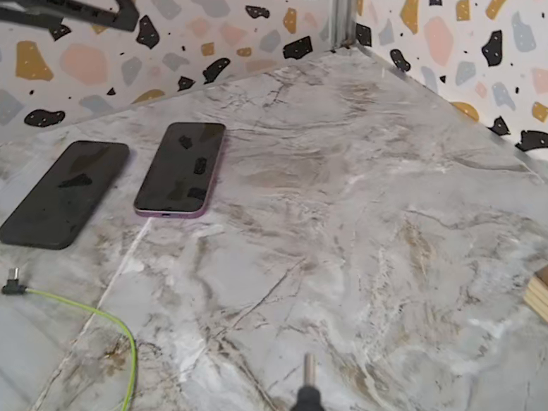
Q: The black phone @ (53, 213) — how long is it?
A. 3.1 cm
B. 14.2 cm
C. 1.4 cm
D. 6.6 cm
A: B.
